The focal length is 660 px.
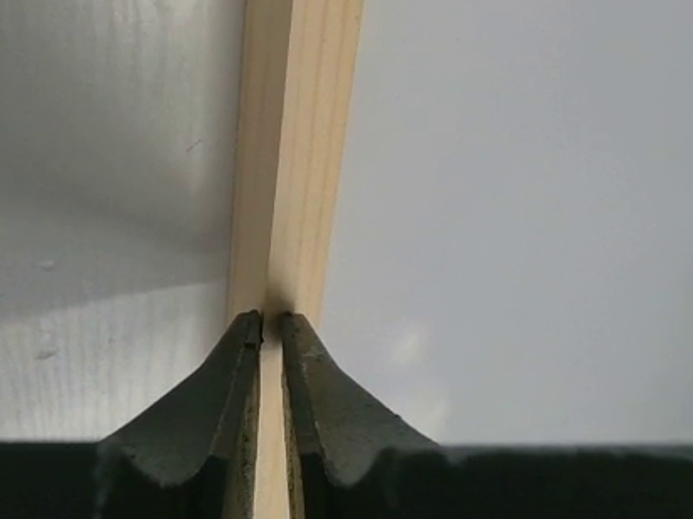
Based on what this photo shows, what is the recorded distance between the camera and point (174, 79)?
124 millimetres

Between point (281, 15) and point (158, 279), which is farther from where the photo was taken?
point (158, 279)

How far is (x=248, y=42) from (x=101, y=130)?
0.03 m

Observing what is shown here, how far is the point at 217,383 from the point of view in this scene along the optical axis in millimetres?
101

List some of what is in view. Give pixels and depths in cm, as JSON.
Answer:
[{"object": "strip", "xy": [317, 39], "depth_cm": 12.5}]

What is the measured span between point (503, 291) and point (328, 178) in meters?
0.08

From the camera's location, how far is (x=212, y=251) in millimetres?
149

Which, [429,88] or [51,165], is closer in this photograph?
[51,165]

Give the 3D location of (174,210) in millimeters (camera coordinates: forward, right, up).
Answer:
(139, -37, 10)

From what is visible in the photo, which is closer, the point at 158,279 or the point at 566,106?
the point at 158,279

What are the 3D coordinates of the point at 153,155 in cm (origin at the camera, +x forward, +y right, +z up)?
(13.0, -3.9, 2.1)

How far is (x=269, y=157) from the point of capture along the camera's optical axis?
0.426ft

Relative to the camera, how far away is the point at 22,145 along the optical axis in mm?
116

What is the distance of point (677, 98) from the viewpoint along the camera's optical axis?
198 mm

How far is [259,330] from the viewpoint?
0.454 ft

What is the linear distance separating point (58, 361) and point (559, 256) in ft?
0.47

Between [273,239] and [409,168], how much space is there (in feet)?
0.15

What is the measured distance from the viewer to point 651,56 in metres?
0.18
